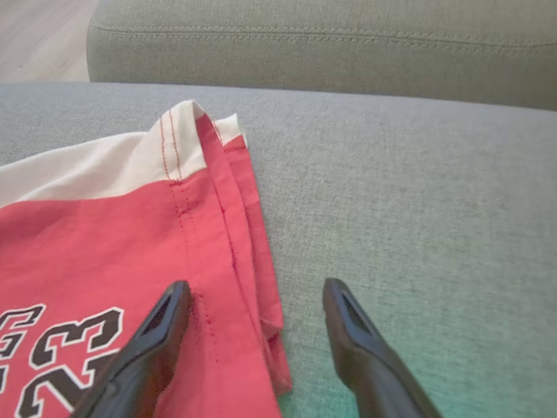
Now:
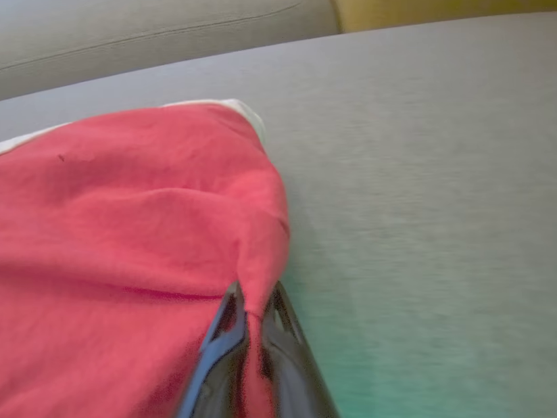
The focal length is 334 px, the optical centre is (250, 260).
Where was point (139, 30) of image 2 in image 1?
[338, 25]
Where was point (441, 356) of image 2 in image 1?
out of view
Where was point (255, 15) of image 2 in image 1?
[503, 44]
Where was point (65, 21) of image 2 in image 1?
out of view
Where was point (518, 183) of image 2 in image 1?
out of view
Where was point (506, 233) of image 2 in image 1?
out of view
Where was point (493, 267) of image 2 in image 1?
out of view
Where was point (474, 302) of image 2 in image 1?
out of view
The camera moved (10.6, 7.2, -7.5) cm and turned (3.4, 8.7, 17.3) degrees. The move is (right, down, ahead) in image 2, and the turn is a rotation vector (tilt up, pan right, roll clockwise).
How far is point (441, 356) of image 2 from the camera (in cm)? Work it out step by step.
In image 1: out of view, so can't triangulate
Estimated depth ≈ 12.0 cm
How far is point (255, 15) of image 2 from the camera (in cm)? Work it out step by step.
In image 1: (503, 44)
Lens distortion: too large to triangulate
Estimated depth ≈ 39.5 cm
